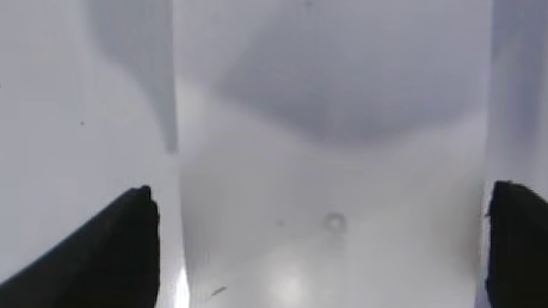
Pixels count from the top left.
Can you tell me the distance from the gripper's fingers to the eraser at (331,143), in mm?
That's about 17 mm.
